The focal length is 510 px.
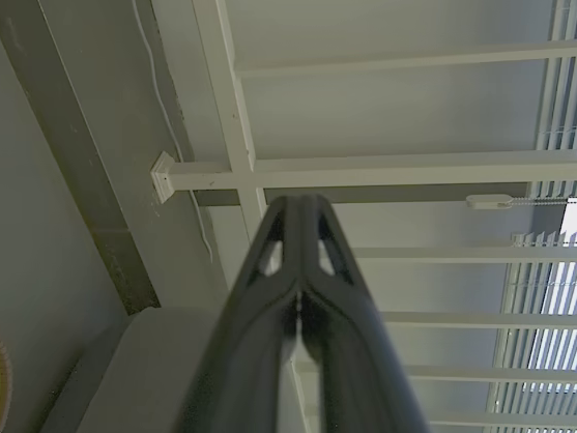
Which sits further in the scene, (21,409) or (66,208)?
(66,208)

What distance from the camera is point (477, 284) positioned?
44.21 inches

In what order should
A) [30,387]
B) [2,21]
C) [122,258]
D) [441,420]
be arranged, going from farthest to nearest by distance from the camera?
[441,420] → [122,258] → [30,387] → [2,21]

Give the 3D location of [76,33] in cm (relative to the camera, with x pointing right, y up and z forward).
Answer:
(-29.5, 25.5, 67.5)

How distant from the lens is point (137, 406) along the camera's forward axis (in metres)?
0.641

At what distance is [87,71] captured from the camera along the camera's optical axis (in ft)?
2.302

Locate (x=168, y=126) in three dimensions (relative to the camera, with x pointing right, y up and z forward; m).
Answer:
(-0.236, 0.177, 0.973)

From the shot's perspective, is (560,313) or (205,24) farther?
(560,313)

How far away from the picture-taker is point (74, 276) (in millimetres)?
795

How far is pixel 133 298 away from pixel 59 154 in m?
0.315

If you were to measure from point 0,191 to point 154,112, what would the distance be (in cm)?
34.6

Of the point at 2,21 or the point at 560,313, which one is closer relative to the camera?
the point at 2,21

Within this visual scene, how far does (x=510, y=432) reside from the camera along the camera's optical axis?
1389 millimetres

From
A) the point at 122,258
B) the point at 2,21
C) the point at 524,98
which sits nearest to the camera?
the point at 2,21

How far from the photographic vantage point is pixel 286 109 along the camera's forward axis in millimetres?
1076

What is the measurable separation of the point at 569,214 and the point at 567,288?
0.167 meters

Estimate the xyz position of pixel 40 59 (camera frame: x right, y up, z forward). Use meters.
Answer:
(-0.327, 0.207, 0.641)

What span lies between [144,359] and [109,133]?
1.112 feet

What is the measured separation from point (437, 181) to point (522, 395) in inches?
29.55

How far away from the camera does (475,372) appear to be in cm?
122.9

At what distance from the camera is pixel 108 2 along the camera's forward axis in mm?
756

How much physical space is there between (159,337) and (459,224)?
2.332 ft

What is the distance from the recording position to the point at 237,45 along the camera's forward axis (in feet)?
3.258
